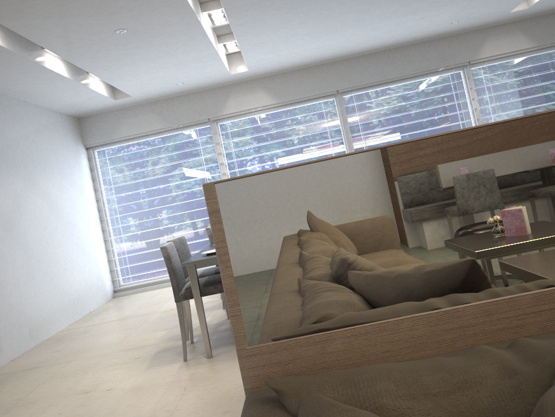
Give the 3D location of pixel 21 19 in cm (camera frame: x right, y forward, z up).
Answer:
(-179, 379, 132)

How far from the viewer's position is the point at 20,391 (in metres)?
3.82

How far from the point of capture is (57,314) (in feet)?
19.5

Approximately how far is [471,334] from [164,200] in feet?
22.9

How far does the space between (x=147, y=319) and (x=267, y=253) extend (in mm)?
4692

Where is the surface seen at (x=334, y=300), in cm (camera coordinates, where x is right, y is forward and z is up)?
(11, 108, -17)

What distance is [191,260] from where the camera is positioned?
12.2 ft

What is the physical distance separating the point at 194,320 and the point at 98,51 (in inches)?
99.4

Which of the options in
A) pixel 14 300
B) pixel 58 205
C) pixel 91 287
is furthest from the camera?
pixel 91 287

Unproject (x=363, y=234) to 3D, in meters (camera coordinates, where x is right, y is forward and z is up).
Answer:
(0.16, 1.07, -0.05)

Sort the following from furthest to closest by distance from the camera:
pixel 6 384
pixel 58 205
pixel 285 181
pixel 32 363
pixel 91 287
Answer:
pixel 91 287 → pixel 58 205 → pixel 32 363 → pixel 6 384 → pixel 285 181

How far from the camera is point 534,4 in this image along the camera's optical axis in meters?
6.65

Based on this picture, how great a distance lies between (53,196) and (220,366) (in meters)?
3.80

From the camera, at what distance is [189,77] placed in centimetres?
658

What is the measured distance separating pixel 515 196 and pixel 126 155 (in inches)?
283

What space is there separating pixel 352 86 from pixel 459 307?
6705 millimetres

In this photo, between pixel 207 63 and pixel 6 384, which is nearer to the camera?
pixel 6 384

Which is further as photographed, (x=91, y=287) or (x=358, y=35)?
(x=91, y=287)

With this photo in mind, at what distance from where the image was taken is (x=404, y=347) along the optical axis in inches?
42.5

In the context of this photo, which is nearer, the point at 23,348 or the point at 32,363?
the point at 32,363

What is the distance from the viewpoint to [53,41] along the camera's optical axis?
4.37 m

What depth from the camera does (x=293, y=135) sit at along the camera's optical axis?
7.67m

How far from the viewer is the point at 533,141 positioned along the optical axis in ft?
3.47
